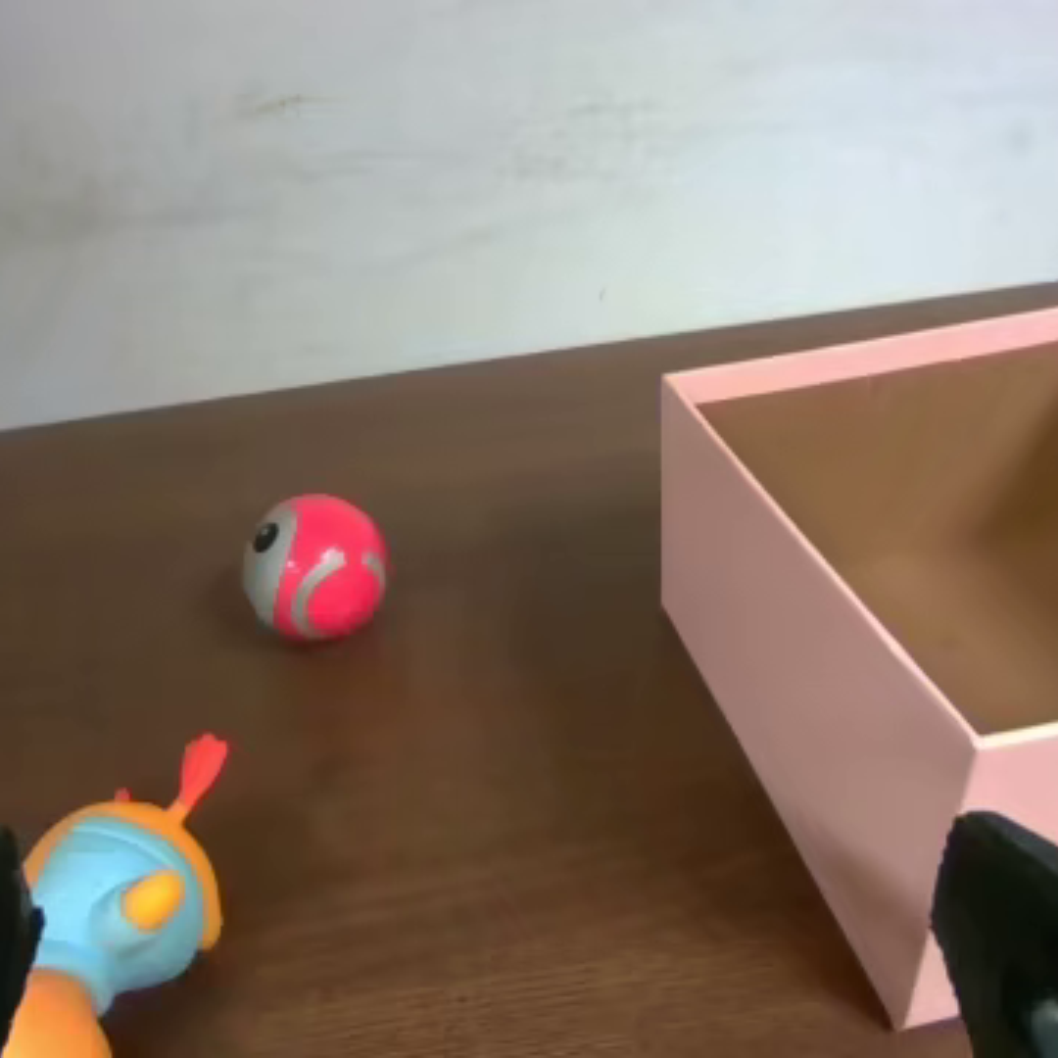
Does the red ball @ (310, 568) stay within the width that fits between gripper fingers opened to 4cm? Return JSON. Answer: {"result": false}
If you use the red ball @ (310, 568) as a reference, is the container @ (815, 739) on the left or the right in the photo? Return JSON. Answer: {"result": "right"}
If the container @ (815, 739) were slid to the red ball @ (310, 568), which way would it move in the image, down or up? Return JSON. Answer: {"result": "up"}
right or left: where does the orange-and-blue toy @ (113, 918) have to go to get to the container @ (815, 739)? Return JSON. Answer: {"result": "right"}
